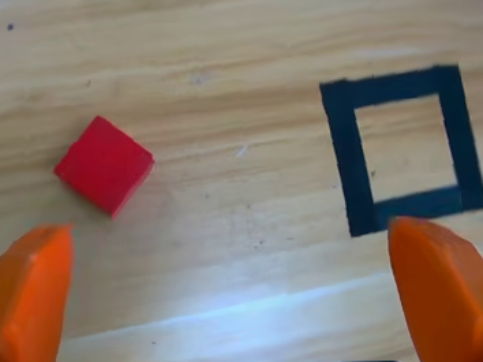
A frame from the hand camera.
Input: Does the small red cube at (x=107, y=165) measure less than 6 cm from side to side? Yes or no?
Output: yes
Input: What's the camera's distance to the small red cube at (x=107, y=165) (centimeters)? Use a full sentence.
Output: The small red cube at (x=107, y=165) has a depth from the camera of 29.1 cm.
